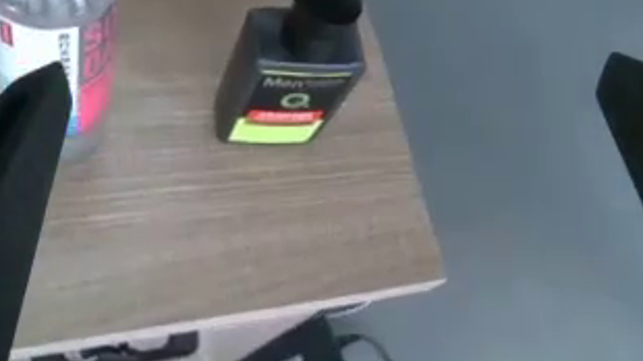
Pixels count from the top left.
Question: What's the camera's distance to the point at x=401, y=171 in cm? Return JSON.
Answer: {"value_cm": 46.7}

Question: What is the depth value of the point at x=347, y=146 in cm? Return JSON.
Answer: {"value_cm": 46.0}

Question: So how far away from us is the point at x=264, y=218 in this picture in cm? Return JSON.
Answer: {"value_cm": 41.7}

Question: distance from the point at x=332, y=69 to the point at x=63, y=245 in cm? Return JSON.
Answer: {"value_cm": 17.5}

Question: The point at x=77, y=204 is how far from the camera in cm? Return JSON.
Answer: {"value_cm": 37.5}

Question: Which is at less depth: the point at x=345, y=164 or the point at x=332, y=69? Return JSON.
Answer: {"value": "point at x=332, y=69"}

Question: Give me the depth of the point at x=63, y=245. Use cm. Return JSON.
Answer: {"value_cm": 36.4}

